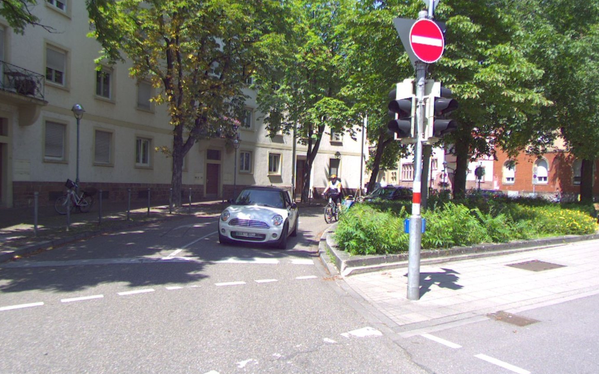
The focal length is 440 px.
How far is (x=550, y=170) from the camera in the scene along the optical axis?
4654 centimetres

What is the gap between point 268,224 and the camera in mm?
10011

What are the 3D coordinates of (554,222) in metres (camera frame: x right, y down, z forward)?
(7.22, 0.98, 13.33)

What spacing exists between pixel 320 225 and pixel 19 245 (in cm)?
998

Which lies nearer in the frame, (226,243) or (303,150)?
(226,243)

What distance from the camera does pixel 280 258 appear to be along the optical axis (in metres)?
8.90

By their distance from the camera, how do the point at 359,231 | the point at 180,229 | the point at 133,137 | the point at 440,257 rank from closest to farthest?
1. the point at 359,231
2. the point at 440,257
3. the point at 180,229
4. the point at 133,137

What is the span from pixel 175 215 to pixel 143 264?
966cm

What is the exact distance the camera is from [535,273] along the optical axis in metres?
8.63

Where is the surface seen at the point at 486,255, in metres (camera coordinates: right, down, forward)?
(4.09, 1.46, 10.16)

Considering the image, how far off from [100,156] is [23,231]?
11.0 m

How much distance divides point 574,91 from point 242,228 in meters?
15.9

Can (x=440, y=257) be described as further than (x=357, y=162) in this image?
No

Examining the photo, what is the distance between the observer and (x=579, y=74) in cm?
1737

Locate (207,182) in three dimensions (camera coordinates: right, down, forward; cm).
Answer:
(-608, -30, 2856)

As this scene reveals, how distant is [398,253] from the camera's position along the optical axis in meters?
8.77

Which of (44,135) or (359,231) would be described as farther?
(44,135)

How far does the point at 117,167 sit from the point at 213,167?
831 cm

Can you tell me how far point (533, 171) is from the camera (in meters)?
48.6

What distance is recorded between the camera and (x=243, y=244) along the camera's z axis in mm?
10461

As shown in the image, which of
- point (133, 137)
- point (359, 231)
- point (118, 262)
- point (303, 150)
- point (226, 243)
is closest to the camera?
point (118, 262)

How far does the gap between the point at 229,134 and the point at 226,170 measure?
5935 millimetres

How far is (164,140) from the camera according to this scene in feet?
80.8
